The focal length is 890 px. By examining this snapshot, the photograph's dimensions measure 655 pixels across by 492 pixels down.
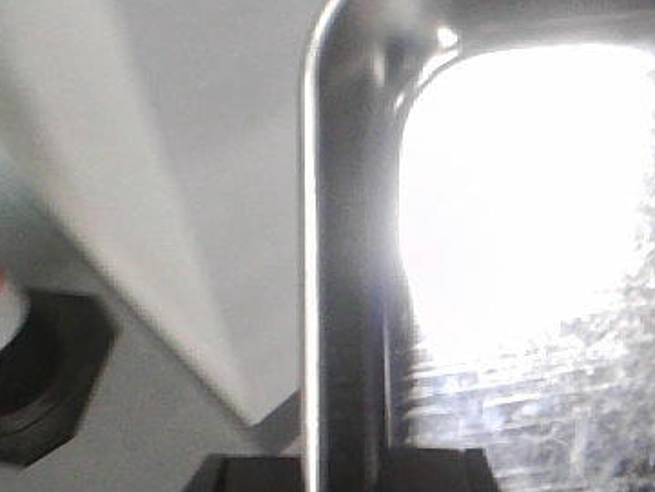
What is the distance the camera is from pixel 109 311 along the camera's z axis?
132.8 centimetres

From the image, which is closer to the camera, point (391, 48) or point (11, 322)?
point (391, 48)

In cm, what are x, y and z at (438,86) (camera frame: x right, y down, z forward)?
(2.2, -3.1, 17.6)

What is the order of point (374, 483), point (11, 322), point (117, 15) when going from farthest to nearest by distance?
1. point (11, 322)
2. point (117, 15)
3. point (374, 483)

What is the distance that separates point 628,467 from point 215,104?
2.026ft

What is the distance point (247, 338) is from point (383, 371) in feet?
2.737

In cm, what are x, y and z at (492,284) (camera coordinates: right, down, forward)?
(3.0, 0.7, 16.3)

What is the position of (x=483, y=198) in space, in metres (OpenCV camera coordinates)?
(0.029, -0.009, 0.167)

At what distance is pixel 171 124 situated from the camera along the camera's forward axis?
2.389 feet

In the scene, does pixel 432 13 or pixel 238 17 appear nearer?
pixel 432 13

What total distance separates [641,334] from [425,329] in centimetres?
3.9

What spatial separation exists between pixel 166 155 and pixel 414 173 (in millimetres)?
602

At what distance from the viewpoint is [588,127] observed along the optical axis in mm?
172

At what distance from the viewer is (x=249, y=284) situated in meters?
0.924

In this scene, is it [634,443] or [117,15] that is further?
[117,15]

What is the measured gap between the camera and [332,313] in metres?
0.141

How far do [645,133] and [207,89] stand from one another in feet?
1.920

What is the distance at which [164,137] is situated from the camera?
2.412 ft

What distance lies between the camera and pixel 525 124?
17.2cm

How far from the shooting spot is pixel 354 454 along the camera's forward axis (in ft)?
0.378

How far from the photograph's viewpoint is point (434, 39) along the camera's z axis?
179mm

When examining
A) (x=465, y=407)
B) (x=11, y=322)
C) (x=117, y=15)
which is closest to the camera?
(x=465, y=407)

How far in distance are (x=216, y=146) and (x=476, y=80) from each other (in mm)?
602
